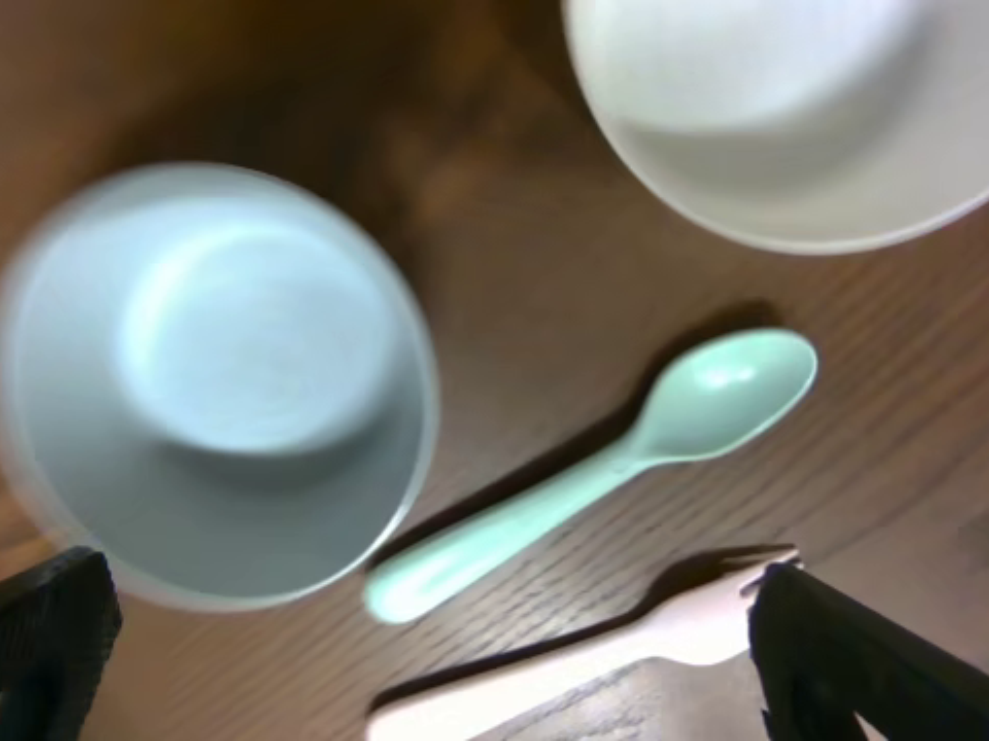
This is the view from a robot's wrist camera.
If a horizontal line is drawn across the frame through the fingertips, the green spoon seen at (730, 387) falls above it.
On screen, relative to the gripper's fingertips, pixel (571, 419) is higher.
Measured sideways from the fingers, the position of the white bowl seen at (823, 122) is 12cm to the right.
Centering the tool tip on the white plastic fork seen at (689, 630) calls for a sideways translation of 9cm to the right.
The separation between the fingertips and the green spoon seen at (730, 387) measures 15cm.
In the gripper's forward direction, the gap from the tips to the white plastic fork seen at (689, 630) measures 9cm.
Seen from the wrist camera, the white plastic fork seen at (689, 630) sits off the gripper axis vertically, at 10cm down.
